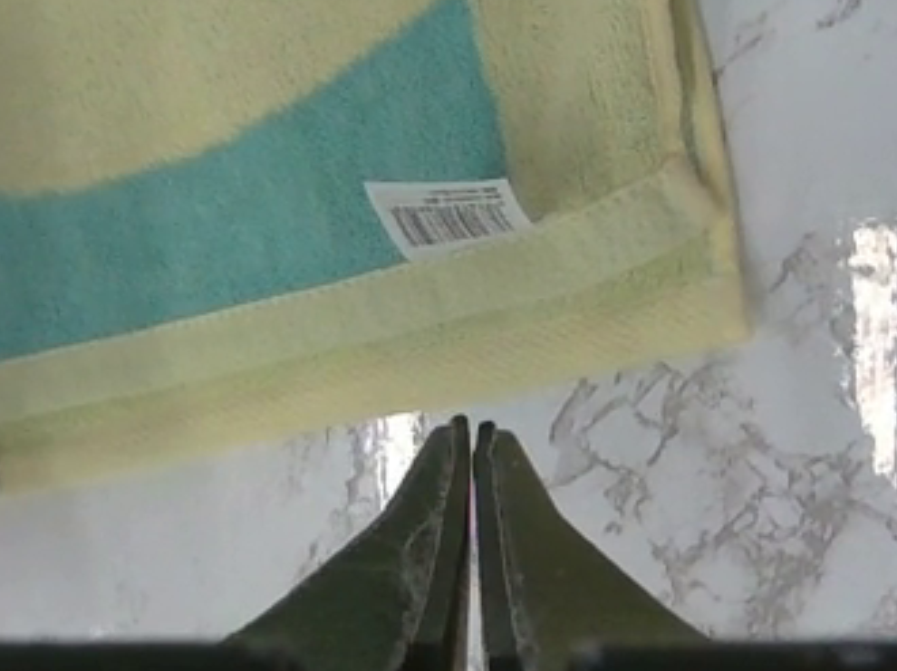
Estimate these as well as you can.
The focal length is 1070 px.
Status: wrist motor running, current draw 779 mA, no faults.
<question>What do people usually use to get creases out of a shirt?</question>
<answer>An iron or a steamer</answer>
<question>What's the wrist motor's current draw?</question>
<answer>The wrist motor is drawing 779 mA.</answer>
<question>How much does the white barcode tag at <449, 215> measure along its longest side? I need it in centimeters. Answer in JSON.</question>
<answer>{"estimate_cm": 3.6}</answer>
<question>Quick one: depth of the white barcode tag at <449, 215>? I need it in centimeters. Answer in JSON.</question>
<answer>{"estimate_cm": 25.4}</answer>
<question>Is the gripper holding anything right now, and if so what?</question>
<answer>Nothing visible</answer>
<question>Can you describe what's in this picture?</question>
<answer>A yellow and teal towel-like cloth with a white barcode tag lies on a white marble-patterned surface, with dark gripper fingers at the bottom of the view.</answer>
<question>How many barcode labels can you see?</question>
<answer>Just one</answer>
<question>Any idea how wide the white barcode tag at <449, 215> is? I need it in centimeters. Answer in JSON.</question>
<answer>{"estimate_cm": 1.6}</answer>
